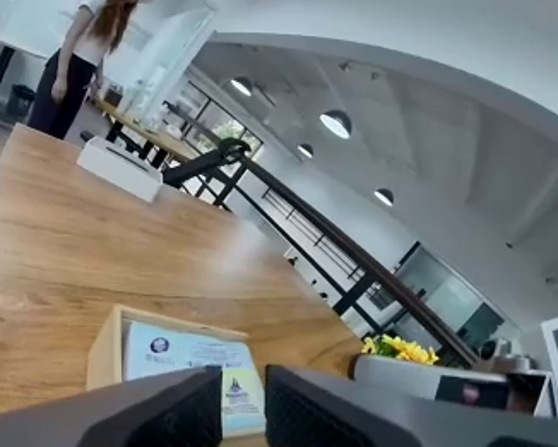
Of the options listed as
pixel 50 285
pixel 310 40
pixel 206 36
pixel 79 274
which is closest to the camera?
pixel 50 285

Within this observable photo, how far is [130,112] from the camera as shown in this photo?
1514 millimetres

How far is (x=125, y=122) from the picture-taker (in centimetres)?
136.5

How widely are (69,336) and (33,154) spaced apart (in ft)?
1.453

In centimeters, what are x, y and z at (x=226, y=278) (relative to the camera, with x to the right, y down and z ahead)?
(-11.6, 12.3, 56.2)

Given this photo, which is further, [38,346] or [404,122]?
[404,122]

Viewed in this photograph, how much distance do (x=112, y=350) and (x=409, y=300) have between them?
1.201 m

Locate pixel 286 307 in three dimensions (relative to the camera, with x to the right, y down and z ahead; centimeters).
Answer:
(2.3, 21.8, 65.1)

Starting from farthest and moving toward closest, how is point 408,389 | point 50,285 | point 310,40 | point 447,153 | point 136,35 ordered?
point 447,153
point 136,35
point 310,40
point 50,285
point 408,389

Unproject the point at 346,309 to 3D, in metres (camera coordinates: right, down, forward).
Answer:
(0.350, 0.430, 1.264)

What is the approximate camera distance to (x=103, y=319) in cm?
24.8

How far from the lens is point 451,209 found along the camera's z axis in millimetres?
5505

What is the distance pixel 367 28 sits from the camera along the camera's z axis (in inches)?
64.60

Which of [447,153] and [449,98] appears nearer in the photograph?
[449,98]

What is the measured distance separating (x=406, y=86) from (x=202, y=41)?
3109 millimetres

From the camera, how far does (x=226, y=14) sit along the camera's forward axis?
9.334 feet

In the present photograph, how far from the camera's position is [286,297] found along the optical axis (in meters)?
0.709

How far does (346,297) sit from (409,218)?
17.647ft

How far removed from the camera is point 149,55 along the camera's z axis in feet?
9.307

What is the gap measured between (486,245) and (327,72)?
5.015 m

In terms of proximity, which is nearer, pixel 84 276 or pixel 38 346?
pixel 38 346

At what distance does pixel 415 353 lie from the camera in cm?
48.4

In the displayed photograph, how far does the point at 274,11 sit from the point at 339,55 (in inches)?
42.48
